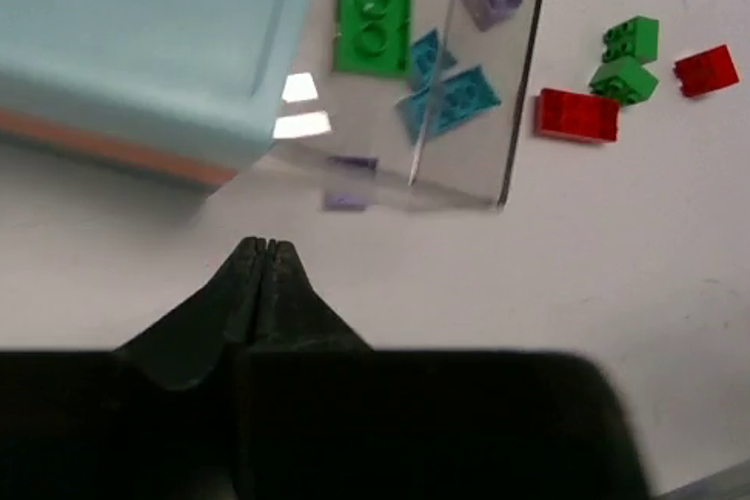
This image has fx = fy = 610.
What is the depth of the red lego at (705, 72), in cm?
46.9
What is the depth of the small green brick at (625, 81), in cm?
42.8
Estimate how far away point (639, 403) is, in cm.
45.4
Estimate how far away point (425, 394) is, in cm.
3.2
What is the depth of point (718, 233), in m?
0.481
